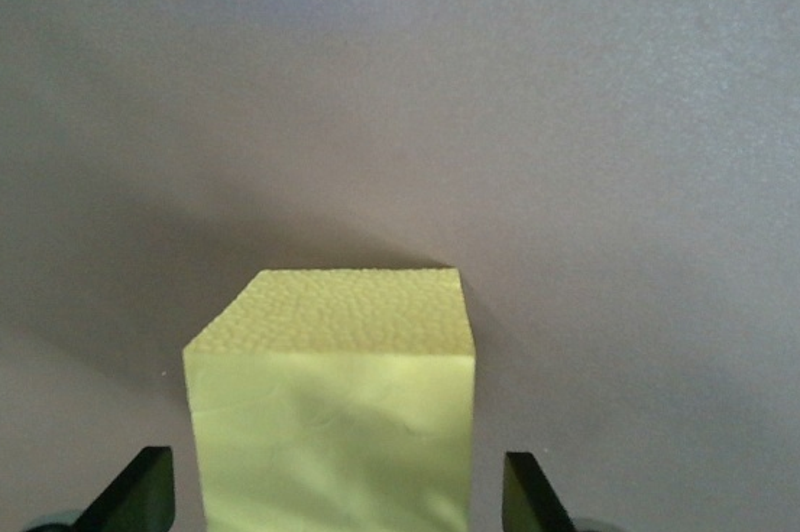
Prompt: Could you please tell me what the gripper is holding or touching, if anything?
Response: The gripper doesn't appear to be holding anything, though a yellow block sits between its open jaws with a visible gap on each side.

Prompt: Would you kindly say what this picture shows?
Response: The picture shows a yellow block with a textured top face on a plain greyish surface, between two dark gripper jaws.

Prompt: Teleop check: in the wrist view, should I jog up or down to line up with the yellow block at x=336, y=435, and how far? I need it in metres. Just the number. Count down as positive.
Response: -0.032

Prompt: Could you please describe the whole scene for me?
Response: A pale yellow block with a bumpy top face and a smoother front sits at the bottom of the view, on a plain grey-brown surface. Dark gripper jaws show on either side of it along the lower edge. Soft shadows fall across the surface around the block, and the rest of the surface looks mostly empty.

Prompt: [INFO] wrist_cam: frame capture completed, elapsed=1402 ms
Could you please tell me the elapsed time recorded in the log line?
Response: The recorded elapsed time is 1402 ms.

